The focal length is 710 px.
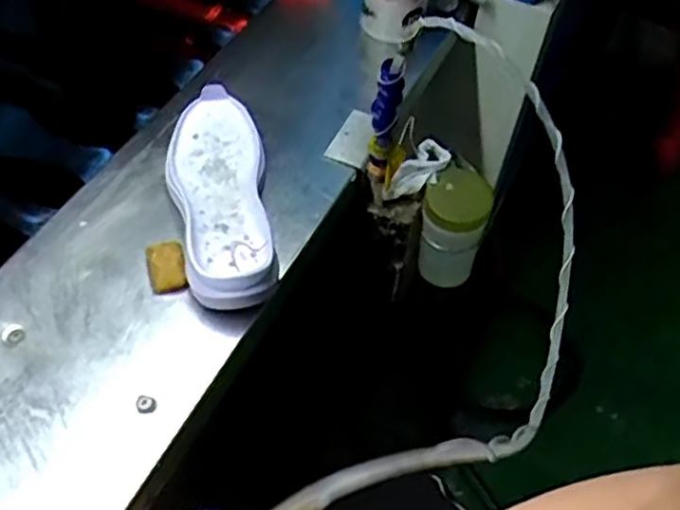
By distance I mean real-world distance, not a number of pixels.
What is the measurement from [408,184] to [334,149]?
9.5 centimetres

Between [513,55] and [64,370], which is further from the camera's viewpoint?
[513,55]

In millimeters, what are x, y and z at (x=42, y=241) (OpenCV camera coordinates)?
(-285, -13, 683)

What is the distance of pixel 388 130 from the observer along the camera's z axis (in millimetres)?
716

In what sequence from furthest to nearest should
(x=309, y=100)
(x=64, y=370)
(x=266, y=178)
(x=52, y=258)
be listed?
(x=309, y=100)
(x=266, y=178)
(x=52, y=258)
(x=64, y=370)

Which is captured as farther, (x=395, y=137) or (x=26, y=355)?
(x=395, y=137)

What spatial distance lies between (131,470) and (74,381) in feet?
0.32

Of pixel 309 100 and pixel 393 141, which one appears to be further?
pixel 309 100

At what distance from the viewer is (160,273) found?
662 millimetres

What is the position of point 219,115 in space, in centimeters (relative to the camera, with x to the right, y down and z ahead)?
(-12.9, -15.0, 76.7)

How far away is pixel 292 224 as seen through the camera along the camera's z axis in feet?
2.37

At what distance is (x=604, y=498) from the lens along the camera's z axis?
365 mm

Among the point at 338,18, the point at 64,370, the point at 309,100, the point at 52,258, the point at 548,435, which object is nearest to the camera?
the point at 64,370

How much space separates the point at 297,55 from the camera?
91.1 centimetres

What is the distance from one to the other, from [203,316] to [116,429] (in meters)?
0.12

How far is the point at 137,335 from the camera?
0.63 meters

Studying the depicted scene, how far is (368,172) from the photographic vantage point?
30.40 inches

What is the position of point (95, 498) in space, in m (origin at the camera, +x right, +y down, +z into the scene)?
(-0.184, 0.183, 0.536)

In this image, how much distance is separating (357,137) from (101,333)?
1.119 feet

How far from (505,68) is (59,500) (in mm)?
846

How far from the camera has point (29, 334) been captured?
2.039 feet

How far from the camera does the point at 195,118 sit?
2.497ft

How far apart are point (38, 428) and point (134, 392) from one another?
0.253ft
